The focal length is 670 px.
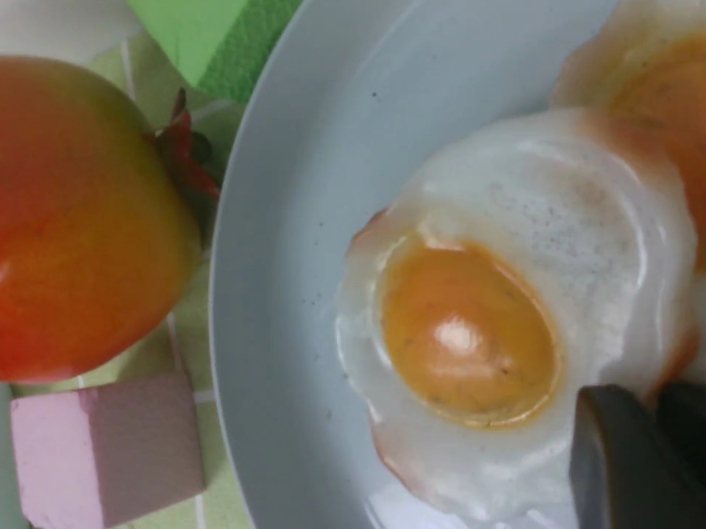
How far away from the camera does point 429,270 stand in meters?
0.11

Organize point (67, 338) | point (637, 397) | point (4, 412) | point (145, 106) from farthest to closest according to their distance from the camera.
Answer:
point (4, 412)
point (145, 106)
point (67, 338)
point (637, 397)

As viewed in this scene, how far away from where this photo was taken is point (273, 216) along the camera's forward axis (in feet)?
0.54

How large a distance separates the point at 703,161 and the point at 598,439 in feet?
0.16

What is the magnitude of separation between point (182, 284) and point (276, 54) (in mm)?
61

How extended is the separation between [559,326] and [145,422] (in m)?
0.12

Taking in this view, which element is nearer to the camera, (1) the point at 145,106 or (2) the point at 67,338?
(2) the point at 67,338

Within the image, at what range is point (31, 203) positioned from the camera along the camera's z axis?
0.14 m

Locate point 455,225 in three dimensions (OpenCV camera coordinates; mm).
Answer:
(17, -6, 109)

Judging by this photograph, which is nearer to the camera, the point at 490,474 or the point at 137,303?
the point at 490,474

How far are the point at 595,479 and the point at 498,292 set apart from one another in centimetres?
3.1

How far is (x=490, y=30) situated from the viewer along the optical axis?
0.454ft

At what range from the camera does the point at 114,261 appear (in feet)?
0.49

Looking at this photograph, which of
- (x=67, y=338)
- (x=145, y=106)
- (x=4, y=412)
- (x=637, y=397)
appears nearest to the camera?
(x=637, y=397)

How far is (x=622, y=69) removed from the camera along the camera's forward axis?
11.4cm

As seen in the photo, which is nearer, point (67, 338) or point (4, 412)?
point (67, 338)

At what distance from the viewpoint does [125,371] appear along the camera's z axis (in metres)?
0.21

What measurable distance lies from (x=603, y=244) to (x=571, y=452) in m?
0.03

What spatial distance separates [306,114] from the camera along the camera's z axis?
6.22 inches

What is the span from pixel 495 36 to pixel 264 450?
0.11 meters

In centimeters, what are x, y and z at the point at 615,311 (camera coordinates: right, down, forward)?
(3.8, 0.7, 9.6)

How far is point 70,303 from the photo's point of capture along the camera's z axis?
146 mm

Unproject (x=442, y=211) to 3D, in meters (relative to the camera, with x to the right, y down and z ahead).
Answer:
(0.015, -0.009, 0.110)
